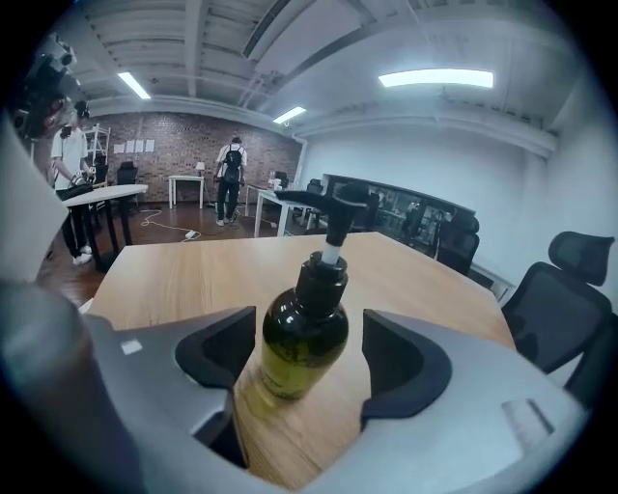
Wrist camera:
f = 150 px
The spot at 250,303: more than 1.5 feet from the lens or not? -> no
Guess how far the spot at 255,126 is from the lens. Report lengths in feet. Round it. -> 11 feet
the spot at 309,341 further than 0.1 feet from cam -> yes
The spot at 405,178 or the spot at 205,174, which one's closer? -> the spot at 405,178
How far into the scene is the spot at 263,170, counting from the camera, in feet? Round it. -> 13 feet
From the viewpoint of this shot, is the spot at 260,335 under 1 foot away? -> yes
